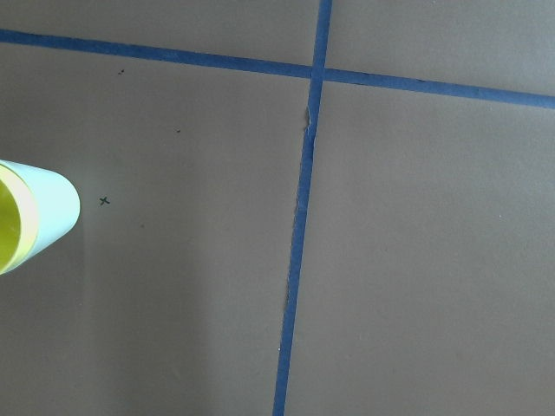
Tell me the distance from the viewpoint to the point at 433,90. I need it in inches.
13.3 in

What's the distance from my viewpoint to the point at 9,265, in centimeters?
23.3 cm

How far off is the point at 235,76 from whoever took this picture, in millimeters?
328 mm

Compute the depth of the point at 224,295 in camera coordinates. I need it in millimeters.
346 mm

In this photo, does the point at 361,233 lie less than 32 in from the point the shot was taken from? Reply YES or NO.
YES

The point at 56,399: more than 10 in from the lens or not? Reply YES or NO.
YES

